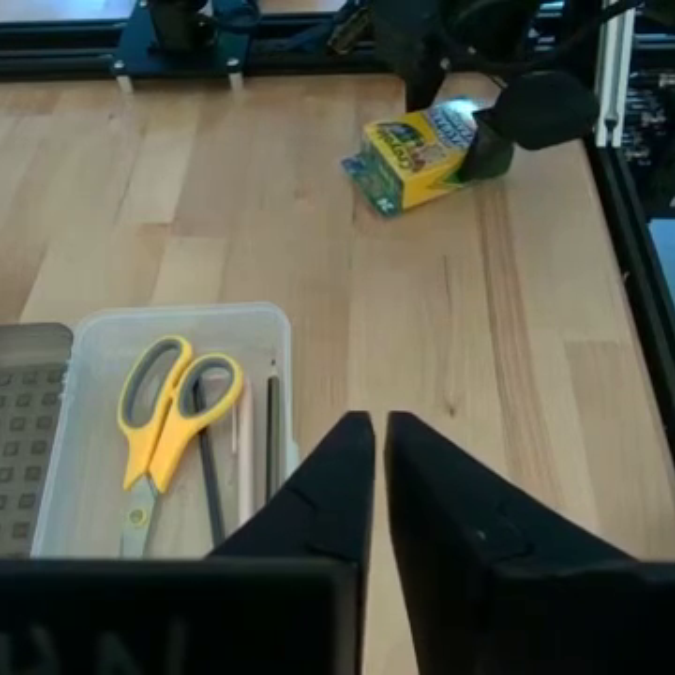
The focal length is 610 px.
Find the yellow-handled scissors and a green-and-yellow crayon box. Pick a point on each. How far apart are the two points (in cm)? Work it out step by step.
Yellow-handled scissors: pixel (162, 422), depth ≈ 35.3 cm
Green-and-yellow crayon box: pixel (404, 165), depth ≈ 44.3 cm
Difference in the image plane ≈ 23.3 cm
Depth difference = 44.3 − 35.3 = 9.0 cm
Total distance = √(difference in the image plane² + depth difference²) = √(23.3² + 9.0²) = 25.0 cm
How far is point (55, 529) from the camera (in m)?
0.335
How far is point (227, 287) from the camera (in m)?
0.438
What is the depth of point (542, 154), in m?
0.497
